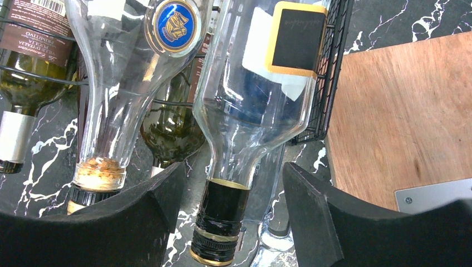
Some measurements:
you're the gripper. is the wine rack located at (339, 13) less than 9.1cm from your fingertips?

Nope.

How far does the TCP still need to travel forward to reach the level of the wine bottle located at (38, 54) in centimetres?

Around 15.2cm.

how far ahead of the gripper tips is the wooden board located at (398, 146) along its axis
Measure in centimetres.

Around 8.9cm.

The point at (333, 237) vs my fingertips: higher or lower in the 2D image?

Lower.

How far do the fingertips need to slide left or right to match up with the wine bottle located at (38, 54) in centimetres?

Left by 20.7cm.

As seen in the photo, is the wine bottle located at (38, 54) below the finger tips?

Nope.

